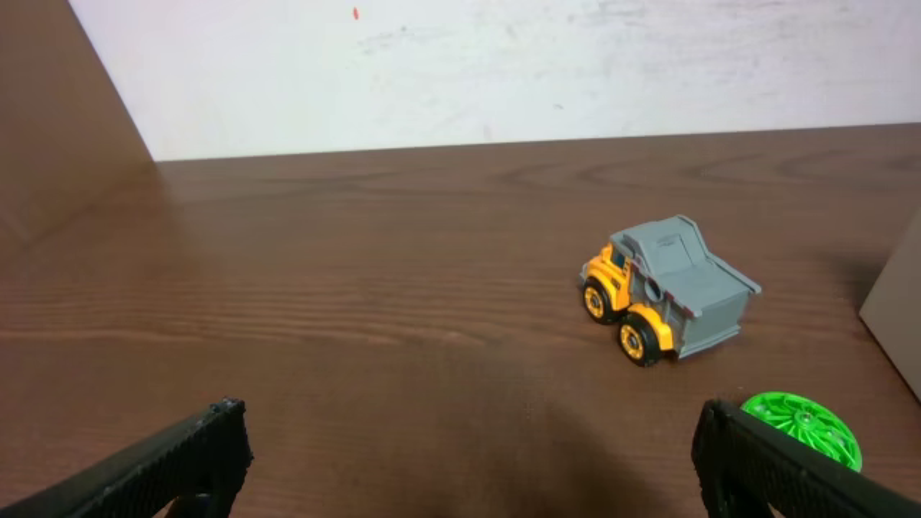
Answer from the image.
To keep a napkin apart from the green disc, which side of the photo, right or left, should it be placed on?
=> left
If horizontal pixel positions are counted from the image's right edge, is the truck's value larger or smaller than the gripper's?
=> smaller
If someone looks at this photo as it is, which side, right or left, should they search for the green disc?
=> right
